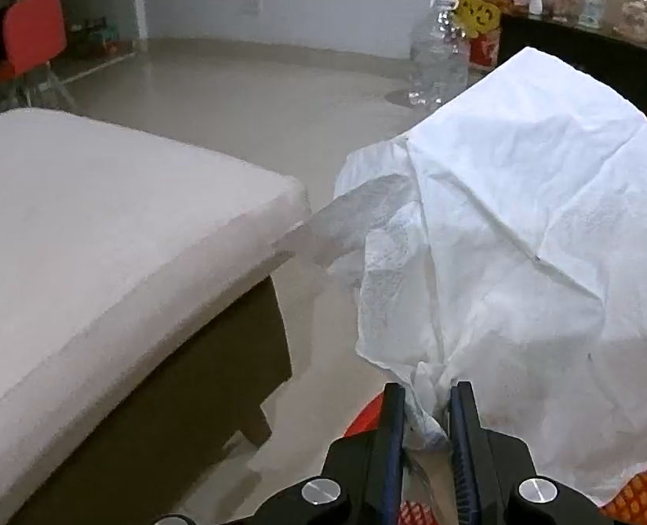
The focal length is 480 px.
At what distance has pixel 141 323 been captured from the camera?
354 mm

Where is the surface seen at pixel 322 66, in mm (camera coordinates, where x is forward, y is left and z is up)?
(2246, 34, 958)

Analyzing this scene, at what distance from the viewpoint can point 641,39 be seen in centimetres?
103.5

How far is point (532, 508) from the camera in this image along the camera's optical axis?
0.200 ft

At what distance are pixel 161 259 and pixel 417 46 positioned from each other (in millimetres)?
1585

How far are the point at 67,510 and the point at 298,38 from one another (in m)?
2.405

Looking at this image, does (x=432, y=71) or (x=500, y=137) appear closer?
(x=500, y=137)

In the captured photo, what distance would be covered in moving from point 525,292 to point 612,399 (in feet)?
0.121

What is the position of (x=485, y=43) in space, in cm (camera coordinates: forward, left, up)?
(168.2, -59.4, 86.8)

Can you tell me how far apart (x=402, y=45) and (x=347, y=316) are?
1532mm

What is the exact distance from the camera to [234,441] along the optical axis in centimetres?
71.0

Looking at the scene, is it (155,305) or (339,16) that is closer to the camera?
(155,305)

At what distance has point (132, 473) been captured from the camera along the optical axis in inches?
16.57

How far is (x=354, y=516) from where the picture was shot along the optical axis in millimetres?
71

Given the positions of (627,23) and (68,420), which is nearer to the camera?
(68,420)

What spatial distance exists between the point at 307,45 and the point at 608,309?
98.04 inches

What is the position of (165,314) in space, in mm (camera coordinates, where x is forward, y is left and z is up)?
(371, 127, -40)

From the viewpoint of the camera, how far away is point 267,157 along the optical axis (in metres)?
1.501

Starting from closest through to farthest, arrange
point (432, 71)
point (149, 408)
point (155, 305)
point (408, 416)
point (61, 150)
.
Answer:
point (408, 416) → point (155, 305) → point (149, 408) → point (61, 150) → point (432, 71)

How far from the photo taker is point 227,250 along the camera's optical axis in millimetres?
412

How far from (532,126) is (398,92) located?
6.284 ft

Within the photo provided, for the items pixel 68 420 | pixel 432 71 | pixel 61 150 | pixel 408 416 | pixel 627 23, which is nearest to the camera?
pixel 408 416

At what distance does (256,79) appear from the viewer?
7.144 ft
